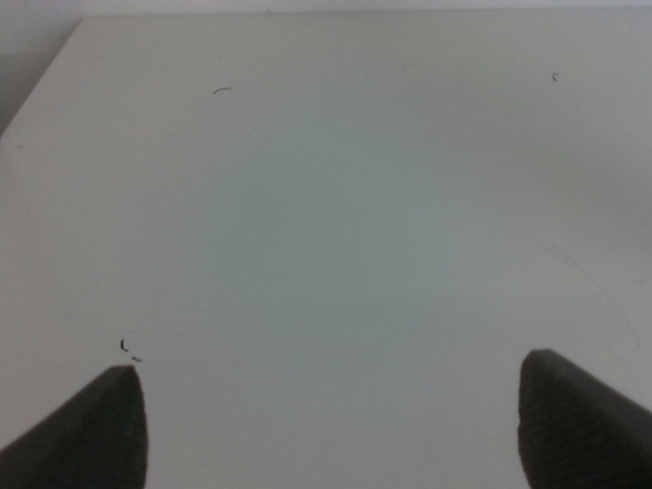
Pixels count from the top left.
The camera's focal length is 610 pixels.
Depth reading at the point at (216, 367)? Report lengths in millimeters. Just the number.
261
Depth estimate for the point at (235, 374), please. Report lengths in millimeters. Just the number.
259
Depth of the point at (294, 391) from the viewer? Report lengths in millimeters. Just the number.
251
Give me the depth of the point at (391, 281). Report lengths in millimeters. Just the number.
302
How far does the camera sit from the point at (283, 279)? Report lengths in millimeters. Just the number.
303
